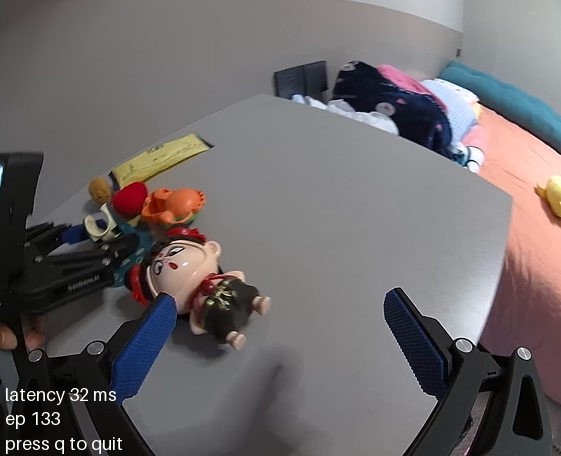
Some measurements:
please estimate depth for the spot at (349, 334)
The spot at (349, 334) lies at roughly 15.8 centimetres from the camera.
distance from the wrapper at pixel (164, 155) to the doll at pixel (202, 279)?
In the real scene, the wrapper at pixel (164, 155) and the doll at pixel (202, 279) are separated by 22.3 centimetres, point to point.
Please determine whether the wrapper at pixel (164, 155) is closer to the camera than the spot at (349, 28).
Yes.
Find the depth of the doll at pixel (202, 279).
The depth of the doll at pixel (202, 279) is 15.0 centimetres.
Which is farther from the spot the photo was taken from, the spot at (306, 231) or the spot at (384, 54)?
Between the spot at (306, 231) and the spot at (384, 54), the object deeper in the scene is the spot at (384, 54).
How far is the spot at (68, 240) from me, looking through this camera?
The camera sees the spot at (68, 240) at a depth of 18.7 centimetres.
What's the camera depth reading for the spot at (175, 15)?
The spot at (175, 15) lies at roughly 27.0 centimetres from the camera.
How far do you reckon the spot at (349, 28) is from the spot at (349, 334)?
The spot at (349, 28) and the spot at (349, 334) are 75.0 centimetres apart.
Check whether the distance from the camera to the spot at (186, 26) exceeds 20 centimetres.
Yes.
